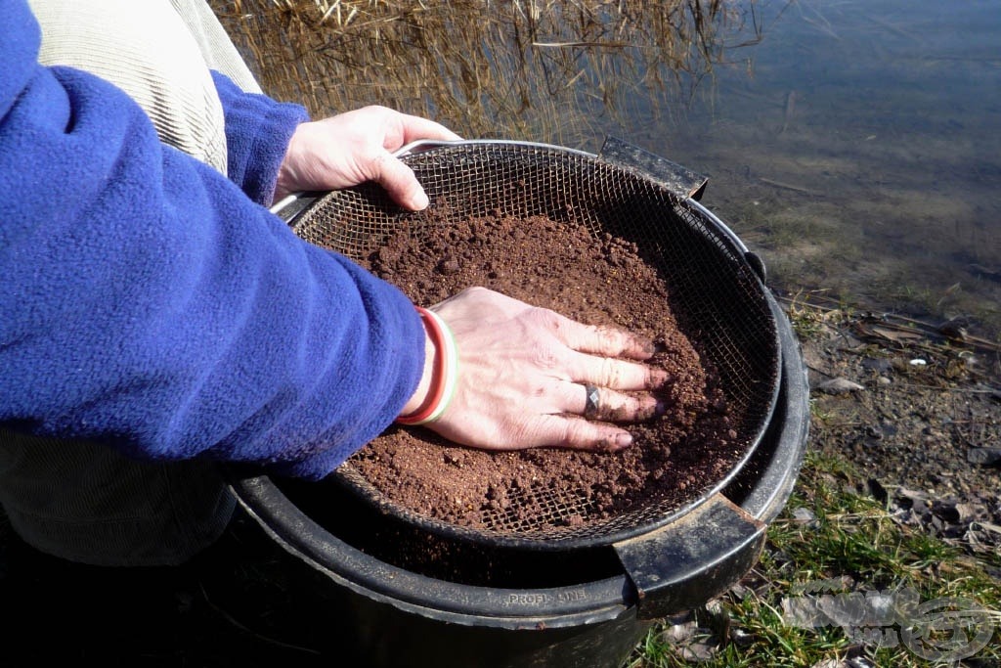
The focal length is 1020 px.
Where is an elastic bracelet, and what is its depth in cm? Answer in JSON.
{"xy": [439, 373], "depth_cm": 65.3}
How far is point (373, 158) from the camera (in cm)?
77.6
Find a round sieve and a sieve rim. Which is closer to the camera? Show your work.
Round sieve: at (599, 208), depth ≈ 83.7 cm
Sieve rim: at (595, 528), depth ≈ 61.9 cm
Comparison: 61.9 < 83.7
Closer: sieve rim
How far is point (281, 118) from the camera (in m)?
0.78
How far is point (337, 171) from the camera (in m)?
0.77
